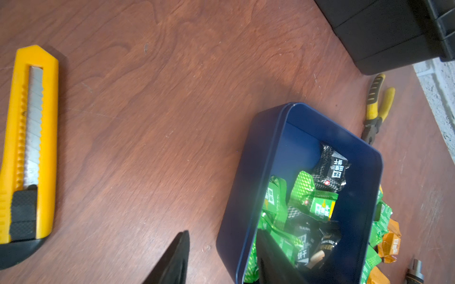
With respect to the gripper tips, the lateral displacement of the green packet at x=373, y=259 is 27.4 cm to the right.
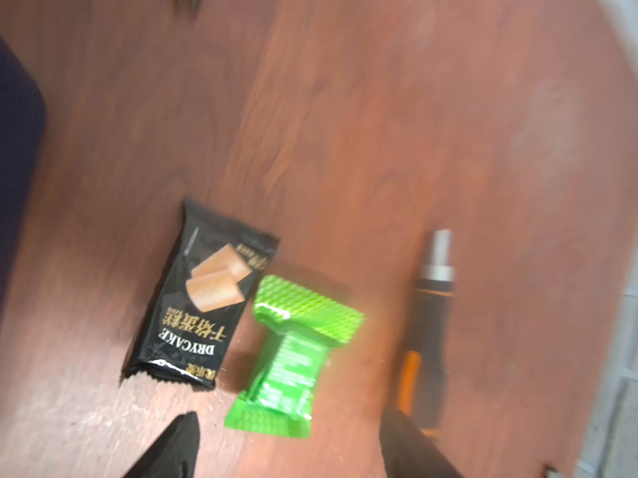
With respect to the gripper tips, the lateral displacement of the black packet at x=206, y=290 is 4.2 cm to the left.
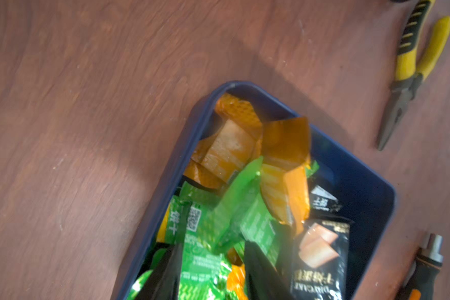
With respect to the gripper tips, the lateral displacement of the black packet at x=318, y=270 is 8.1 cm to the right.
